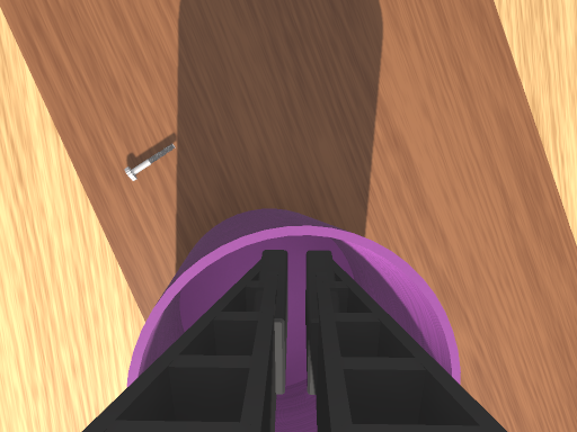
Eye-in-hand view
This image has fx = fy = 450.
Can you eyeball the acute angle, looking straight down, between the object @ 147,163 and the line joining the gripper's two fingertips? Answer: About 34 deg.
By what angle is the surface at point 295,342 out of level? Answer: About 0 deg.
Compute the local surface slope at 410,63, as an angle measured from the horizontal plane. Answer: About 0 deg.
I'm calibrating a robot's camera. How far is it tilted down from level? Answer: About 82 deg.
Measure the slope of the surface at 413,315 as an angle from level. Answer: About 90 deg.
